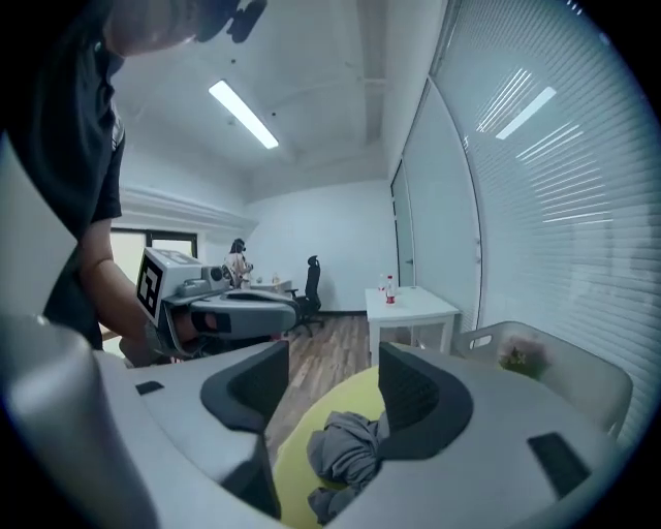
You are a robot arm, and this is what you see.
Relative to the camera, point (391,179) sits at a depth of 235 centimetres.
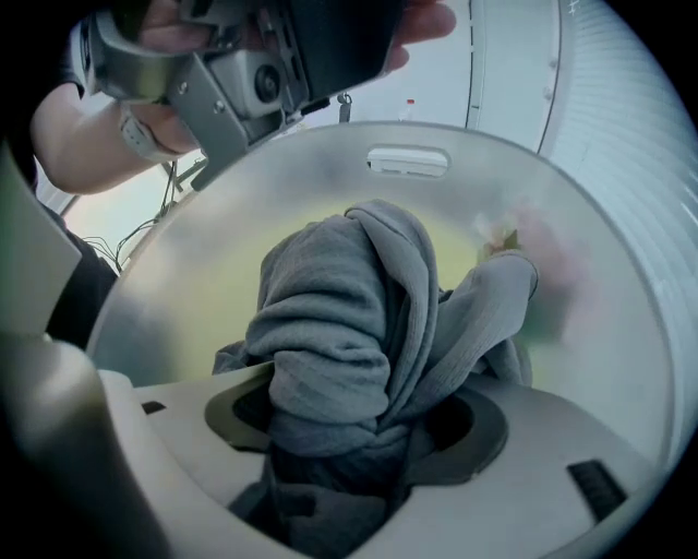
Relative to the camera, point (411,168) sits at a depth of 63 centimetres.
